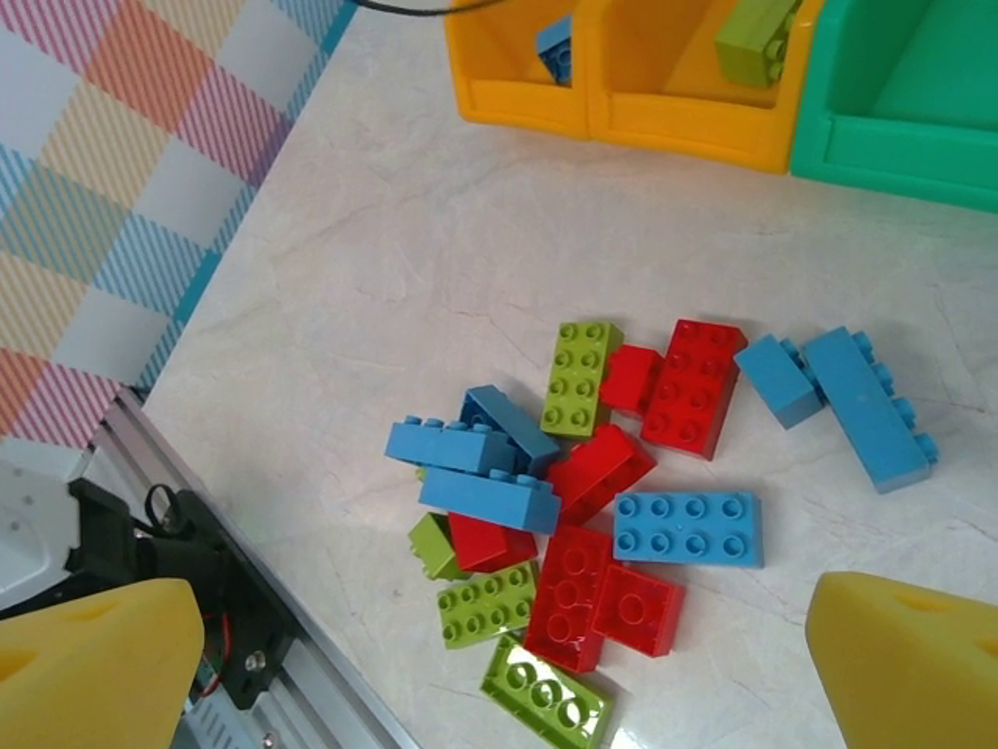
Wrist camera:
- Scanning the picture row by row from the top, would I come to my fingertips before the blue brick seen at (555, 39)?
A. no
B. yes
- A
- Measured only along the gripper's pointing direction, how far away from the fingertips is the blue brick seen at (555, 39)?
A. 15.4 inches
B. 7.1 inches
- A
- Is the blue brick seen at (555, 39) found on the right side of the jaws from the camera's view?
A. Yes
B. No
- A
